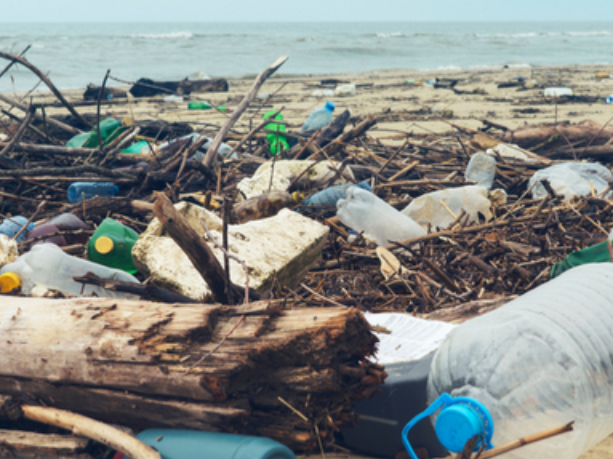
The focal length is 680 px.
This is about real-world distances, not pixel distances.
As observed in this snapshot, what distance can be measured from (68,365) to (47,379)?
0.22 feet

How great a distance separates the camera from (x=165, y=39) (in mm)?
33122

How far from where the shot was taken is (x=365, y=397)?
4.90ft

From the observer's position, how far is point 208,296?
2.14m

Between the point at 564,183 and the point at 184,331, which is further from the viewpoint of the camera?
the point at 564,183

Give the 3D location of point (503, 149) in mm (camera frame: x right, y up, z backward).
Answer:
(1212, 494, -4218)

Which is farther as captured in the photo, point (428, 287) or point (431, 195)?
point (431, 195)

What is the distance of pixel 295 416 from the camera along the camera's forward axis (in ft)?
4.76

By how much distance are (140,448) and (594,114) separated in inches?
317

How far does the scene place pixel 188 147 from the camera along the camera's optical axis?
3.73 meters

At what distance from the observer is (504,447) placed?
1.24 meters

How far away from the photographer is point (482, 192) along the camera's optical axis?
333cm

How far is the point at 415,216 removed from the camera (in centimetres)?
329

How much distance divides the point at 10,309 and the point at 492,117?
732 centimetres

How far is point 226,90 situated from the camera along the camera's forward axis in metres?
11.9

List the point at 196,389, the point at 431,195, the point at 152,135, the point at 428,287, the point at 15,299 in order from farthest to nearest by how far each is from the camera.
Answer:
the point at 152,135 > the point at 431,195 > the point at 428,287 > the point at 15,299 > the point at 196,389

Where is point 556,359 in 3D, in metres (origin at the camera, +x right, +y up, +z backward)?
(0.52, -0.27, -1.44)

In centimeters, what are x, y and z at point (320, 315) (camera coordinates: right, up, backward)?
(3, -18, -141)

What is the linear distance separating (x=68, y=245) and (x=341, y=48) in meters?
24.9

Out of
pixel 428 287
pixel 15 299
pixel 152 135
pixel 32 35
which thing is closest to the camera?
pixel 15 299

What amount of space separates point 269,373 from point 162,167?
2.45 metres

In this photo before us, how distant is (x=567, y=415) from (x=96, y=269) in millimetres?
1560

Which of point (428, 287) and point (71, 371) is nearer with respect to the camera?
point (71, 371)
